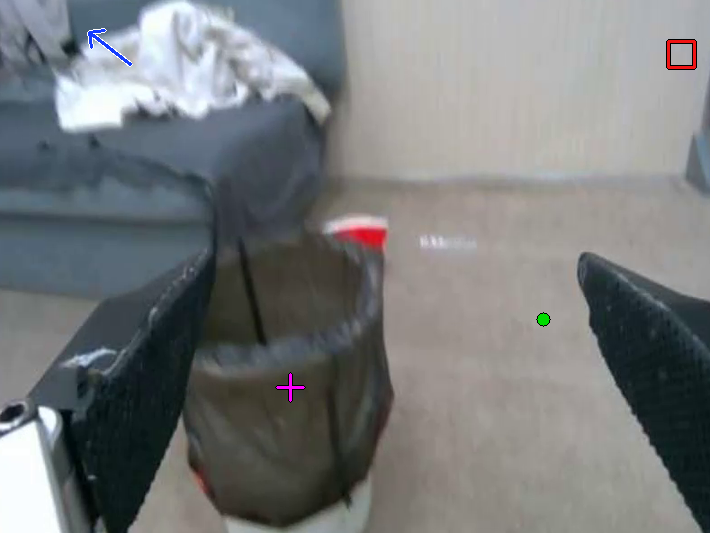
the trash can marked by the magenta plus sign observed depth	39.8 cm.
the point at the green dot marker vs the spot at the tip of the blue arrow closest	The point at the green dot marker.
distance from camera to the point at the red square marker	128.3 cm.
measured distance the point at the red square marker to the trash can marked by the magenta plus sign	144.2 cm.
